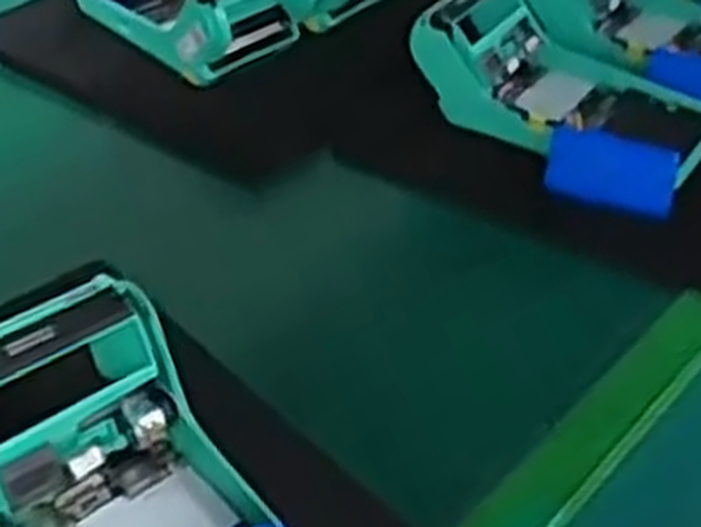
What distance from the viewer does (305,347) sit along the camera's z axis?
61.0cm

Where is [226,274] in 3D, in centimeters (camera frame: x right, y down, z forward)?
(-6.6, 0.5, 63.3)

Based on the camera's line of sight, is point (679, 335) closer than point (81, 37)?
Yes

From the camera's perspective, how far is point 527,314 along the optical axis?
580mm

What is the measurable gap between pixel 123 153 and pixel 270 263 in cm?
11.8

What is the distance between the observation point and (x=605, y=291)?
58.2 cm

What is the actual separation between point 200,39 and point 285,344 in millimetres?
189

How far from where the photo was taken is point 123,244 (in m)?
0.650

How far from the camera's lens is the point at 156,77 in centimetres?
72.9

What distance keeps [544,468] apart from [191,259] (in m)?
0.242

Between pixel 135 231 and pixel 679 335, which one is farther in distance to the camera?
pixel 135 231

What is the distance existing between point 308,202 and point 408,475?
0.160m

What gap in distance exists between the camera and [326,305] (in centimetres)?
61.4

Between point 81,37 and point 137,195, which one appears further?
point 81,37

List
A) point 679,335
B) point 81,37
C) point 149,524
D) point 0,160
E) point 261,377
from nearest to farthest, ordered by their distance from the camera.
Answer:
point 149,524 → point 679,335 → point 261,377 → point 0,160 → point 81,37

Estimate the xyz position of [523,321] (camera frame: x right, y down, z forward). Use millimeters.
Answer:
(87, 29, 578)

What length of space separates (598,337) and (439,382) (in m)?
0.083

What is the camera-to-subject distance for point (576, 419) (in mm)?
511

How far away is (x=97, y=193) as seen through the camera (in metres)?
0.666

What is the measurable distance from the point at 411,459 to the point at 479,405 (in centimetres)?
4.2

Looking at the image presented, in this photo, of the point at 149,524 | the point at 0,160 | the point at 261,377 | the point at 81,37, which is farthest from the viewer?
the point at 81,37

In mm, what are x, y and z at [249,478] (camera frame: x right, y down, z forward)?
(-34, 73, 405)

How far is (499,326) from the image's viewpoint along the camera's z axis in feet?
1.901
